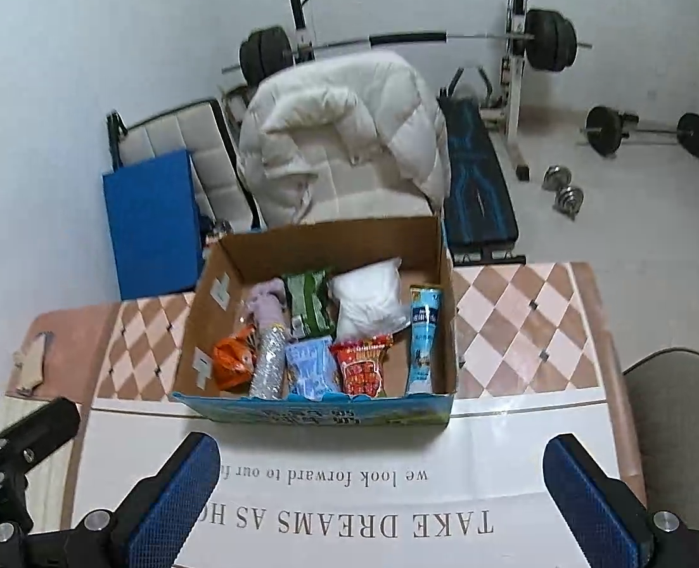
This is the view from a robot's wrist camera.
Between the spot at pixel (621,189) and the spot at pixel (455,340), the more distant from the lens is the spot at pixel (621,189).
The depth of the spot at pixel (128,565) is 6 cm.
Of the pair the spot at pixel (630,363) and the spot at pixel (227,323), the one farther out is the spot at pixel (630,363).
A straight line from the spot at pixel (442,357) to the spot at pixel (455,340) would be 9 cm long.
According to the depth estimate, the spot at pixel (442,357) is 47 cm from the camera.
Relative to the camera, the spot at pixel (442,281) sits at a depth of 51 cm.
